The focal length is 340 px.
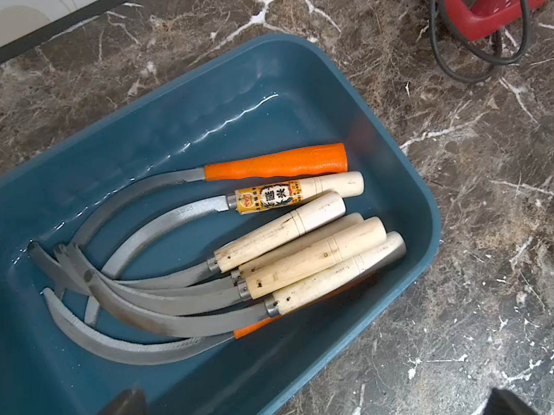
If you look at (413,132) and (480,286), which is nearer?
(480,286)

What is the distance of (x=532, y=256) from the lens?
35.1 centimetres

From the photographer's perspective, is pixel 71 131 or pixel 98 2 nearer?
pixel 71 131

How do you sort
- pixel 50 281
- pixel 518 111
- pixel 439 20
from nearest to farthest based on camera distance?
pixel 50 281 → pixel 518 111 → pixel 439 20

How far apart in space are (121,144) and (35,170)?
2.49 inches

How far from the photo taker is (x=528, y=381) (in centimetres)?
31.9

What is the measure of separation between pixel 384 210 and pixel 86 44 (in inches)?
14.10

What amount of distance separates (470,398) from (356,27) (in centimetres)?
40.8

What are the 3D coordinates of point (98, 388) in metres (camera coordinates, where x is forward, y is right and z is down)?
(0.309, -0.148, 0.143)

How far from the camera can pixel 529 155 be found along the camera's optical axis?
0.383 meters

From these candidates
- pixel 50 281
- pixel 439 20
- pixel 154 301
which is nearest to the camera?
pixel 154 301

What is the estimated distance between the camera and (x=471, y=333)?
329 millimetres

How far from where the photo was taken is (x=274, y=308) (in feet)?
0.973

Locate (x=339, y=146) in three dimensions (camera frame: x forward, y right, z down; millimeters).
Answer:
(351, 67, -59)

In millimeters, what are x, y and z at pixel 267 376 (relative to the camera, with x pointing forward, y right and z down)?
(293, -6, 135)

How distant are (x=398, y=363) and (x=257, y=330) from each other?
0.141 metres

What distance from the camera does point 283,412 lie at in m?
0.309

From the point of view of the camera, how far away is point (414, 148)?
1.244 feet

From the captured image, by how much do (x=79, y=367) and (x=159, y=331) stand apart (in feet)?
0.249

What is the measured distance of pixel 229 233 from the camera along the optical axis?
34.3 cm

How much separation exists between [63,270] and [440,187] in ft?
1.243

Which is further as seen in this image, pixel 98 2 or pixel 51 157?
pixel 98 2

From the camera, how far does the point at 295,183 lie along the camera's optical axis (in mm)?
334
